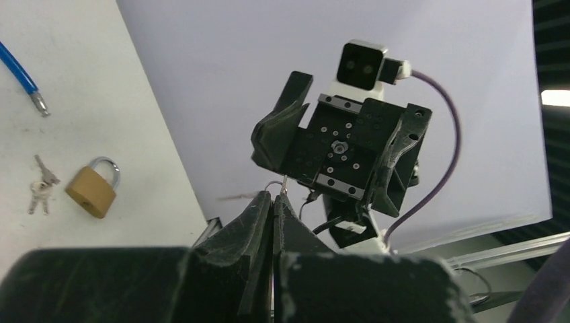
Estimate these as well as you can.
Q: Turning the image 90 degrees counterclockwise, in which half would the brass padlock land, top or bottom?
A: bottom
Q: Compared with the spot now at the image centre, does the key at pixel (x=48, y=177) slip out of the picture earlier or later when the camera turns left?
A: later
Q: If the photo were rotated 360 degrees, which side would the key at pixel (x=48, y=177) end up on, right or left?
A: left
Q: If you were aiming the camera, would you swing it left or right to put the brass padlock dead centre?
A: left
